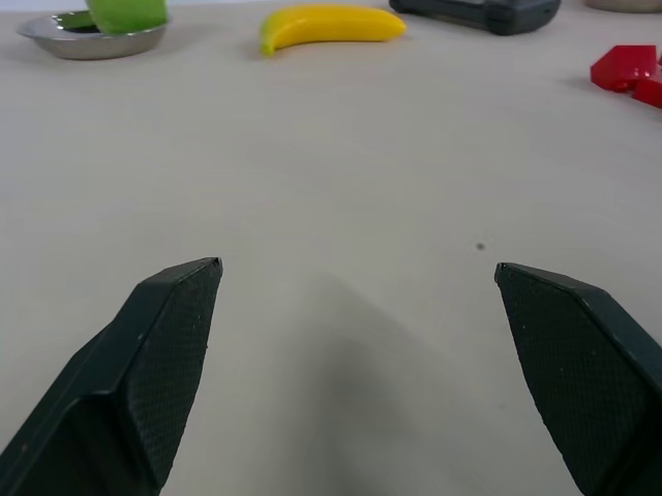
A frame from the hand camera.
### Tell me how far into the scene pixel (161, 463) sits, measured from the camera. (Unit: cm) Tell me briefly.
Measured from the camera, pixel (161, 463) is 6.7 centimeters away.

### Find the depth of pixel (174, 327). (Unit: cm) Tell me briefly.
Pixel (174, 327) is at a depth of 7.2 centimeters.

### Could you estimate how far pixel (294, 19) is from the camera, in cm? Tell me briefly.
The z-distance from the camera to pixel (294, 19) is 38.7 centimeters.

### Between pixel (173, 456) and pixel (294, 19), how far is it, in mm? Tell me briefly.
The real-world distance between pixel (294, 19) and pixel (173, 456) is approximately 408 millimeters.

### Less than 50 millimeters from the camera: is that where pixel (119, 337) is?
Nope.

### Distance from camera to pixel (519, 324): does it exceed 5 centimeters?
Yep.

